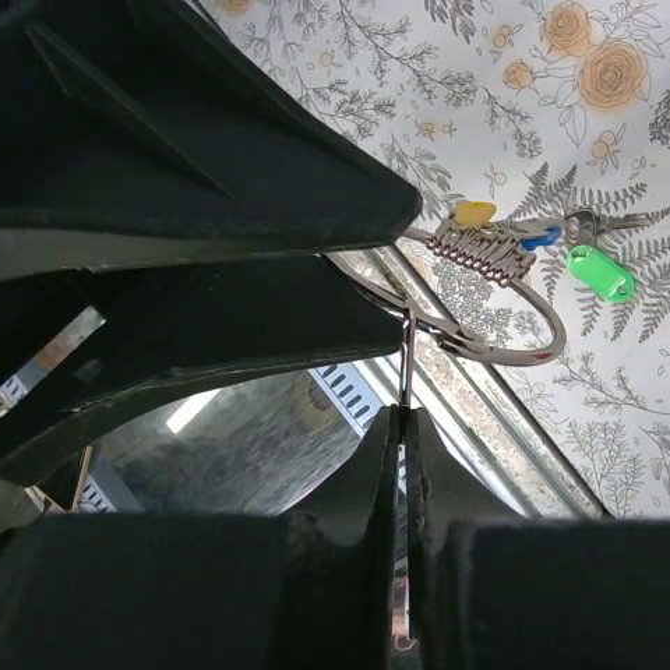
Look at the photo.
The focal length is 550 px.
Q: Give me the longest visible dimension of the green key. In inches, please. Answer in JSON.
A: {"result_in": 2}
Q: How about the green key, does it exceed 1.5 inches across? Answer in JSON.
A: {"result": false}
Q: Depth to the green key, please. In inches, please. Answer in JSON.
A: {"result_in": 14}
